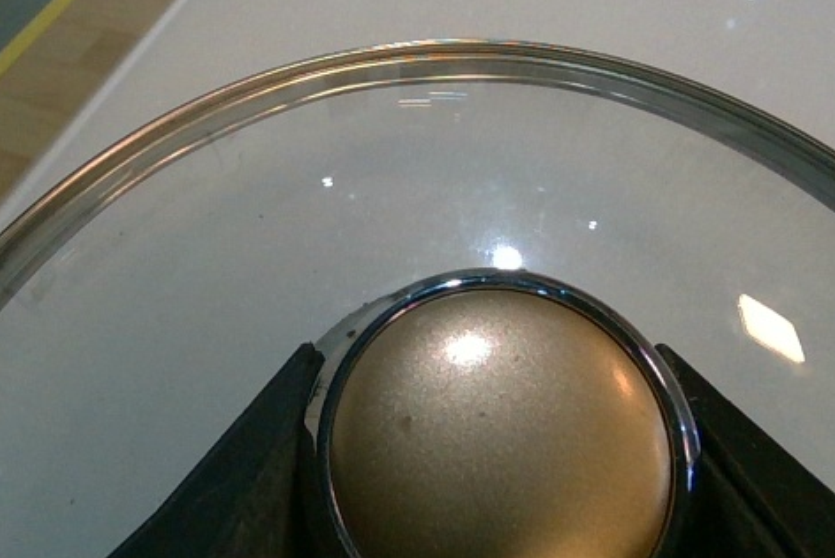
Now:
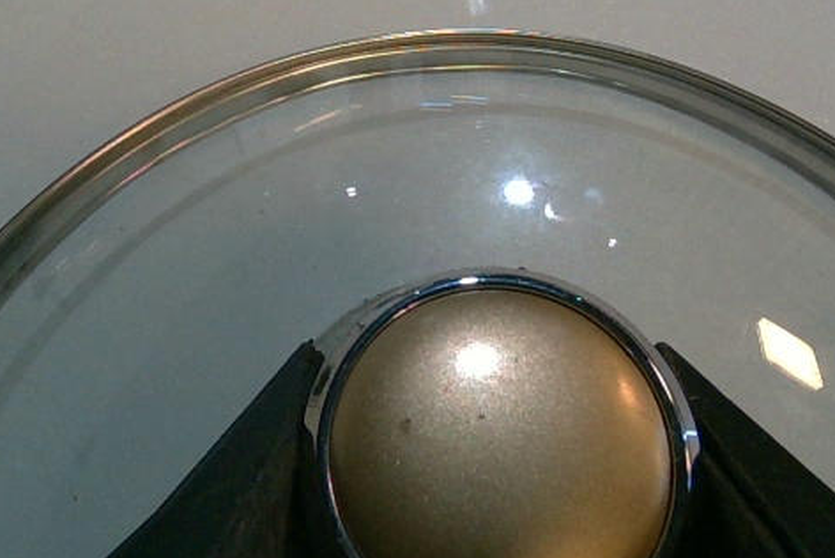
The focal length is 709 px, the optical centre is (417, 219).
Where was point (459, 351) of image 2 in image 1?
moved
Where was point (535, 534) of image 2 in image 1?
moved
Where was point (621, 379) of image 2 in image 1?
moved
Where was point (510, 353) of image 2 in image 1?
moved
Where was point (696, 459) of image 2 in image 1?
on the gripper
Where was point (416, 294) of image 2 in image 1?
moved
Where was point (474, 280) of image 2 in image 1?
moved
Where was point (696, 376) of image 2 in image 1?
on the gripper
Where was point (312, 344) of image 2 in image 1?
on the gripper
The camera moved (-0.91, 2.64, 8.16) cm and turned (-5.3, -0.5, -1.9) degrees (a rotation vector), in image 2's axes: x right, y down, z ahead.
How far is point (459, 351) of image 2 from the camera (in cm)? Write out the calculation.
Same point in image 1: it moved, so can't triangulate
Depth by eye ≈ 8.3 cm
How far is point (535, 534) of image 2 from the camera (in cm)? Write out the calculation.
Same point in image 1: it moved, so can't triangulate
Depth by eye ≈ 7.2 cm
